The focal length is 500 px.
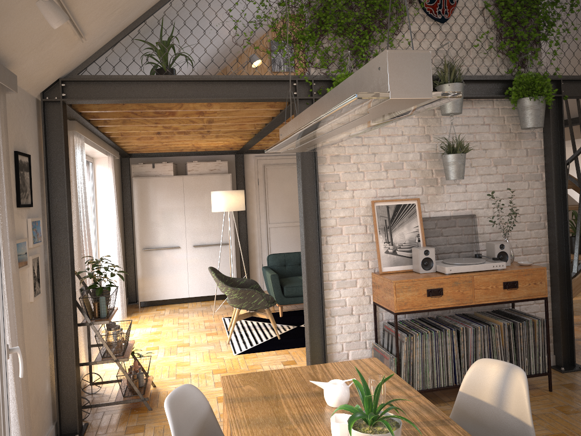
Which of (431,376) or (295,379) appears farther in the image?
(431,376)

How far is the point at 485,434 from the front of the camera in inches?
88.5

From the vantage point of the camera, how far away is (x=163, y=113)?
460 centimetres

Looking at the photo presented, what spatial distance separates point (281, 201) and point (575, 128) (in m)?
4.57

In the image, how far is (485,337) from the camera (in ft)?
12.4

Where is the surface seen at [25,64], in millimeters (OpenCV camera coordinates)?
(-1553, -775, 2949)

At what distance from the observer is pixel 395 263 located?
3974 mm

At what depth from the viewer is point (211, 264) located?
7.90 metres

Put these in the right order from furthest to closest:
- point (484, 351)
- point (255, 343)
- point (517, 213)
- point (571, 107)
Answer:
1. point (571, 107)
2. point (255, 343)
3. point (517, 213)
4. point (484, 351)

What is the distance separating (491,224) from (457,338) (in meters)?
1.08

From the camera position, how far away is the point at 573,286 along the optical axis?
15.0ft

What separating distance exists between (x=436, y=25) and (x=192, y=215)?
4.88 meters

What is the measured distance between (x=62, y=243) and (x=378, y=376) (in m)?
2.59

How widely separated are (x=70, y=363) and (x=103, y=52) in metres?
2.22

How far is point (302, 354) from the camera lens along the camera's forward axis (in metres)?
5.08

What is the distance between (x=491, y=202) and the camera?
4292 mm

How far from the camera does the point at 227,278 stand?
6.10 meters

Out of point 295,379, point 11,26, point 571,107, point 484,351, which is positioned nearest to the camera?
point 295,379

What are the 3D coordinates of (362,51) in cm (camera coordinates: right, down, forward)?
(56, -114, 393)

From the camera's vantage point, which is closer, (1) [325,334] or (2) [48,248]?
(2) [48,248]

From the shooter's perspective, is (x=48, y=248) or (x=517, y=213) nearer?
(x=48, y=248)

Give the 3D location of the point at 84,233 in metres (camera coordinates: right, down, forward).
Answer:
(-1.91, 0.34, 4.66)

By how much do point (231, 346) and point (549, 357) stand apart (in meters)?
3.12
